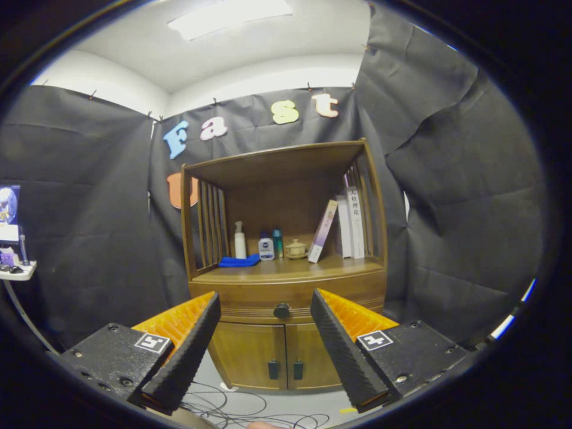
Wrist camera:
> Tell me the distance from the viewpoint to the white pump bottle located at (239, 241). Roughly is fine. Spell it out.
Seven hundred seventy-seven millimetres
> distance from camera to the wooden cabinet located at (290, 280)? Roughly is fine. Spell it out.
Four hundred fifty-seven millimetres
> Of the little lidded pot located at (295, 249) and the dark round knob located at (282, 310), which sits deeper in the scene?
The little lidded pot
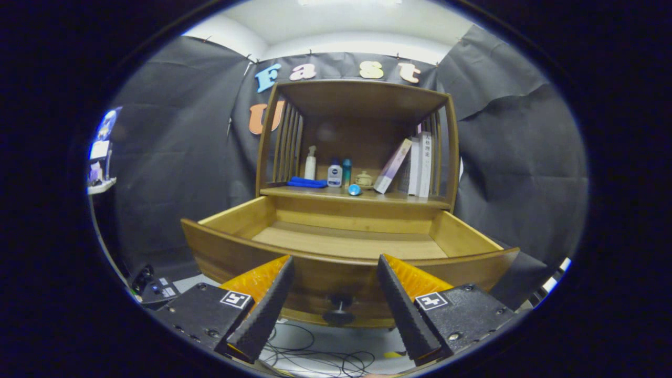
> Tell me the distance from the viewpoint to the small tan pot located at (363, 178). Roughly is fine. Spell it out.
Six hundred eighty-two millimetres
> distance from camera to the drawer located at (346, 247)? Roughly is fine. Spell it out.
Four hundred one millimetres
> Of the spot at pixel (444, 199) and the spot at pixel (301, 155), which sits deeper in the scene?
The spot at pixel (301, 155)
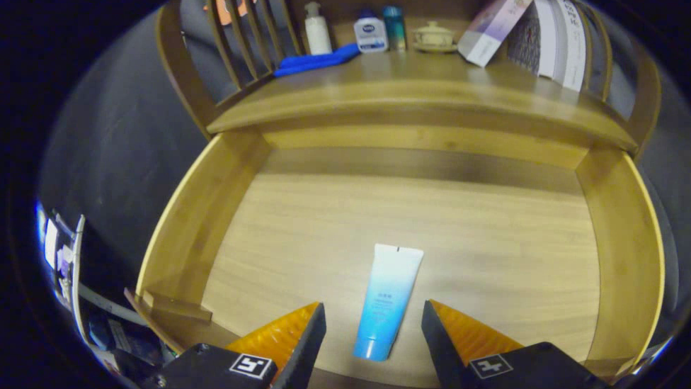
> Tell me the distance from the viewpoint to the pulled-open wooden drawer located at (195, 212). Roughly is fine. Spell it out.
Two hundred fifty-five millimetres
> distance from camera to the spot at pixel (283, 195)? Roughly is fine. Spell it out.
Three hundred six millimetres
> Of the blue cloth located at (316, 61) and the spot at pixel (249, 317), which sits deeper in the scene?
The blue cloth located at (316, 61)
